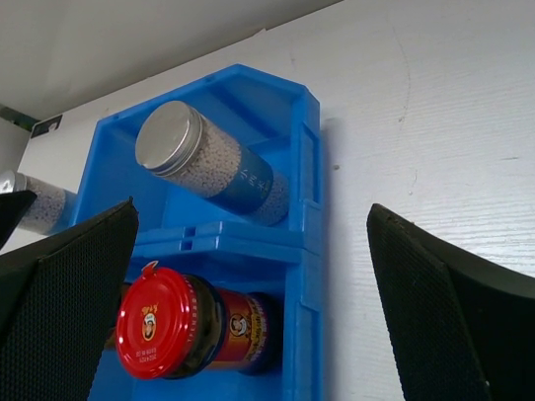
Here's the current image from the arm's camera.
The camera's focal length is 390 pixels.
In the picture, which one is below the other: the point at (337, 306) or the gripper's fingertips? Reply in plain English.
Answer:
The point at (337, 306) appears below the gripper's fingertips in the picture.
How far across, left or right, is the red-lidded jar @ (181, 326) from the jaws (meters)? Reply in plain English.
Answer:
Roughly 0.044 m to the left for the red-lidded jar @ (181, 326).
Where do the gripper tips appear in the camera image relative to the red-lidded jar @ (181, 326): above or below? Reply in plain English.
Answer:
The gripper tips appear above the red-lidded jar @ (181, 326) in the camera image.
